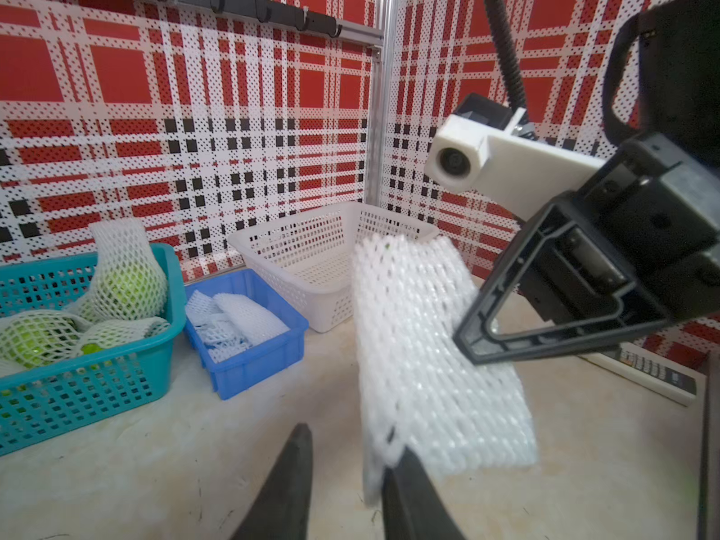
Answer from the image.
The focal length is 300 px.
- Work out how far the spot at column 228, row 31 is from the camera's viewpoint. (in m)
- Maybe 0.527 meters.
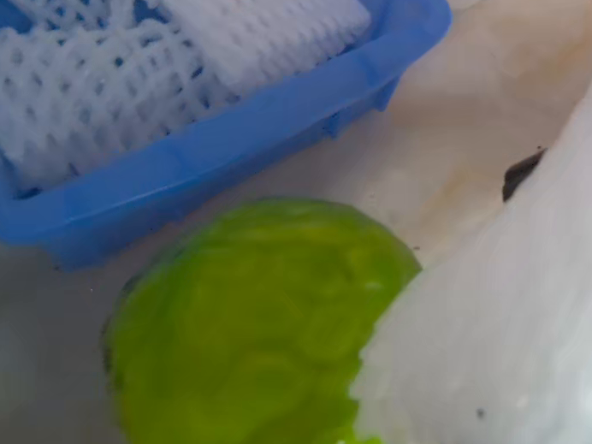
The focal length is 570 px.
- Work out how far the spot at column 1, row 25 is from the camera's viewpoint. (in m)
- Maybe 0.213 meters.
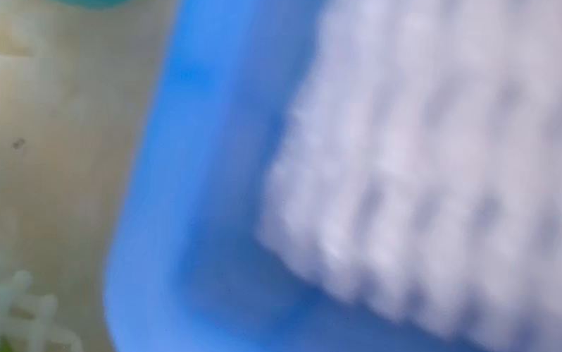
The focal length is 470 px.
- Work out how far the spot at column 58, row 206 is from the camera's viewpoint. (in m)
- Maybe 0.115 meters.
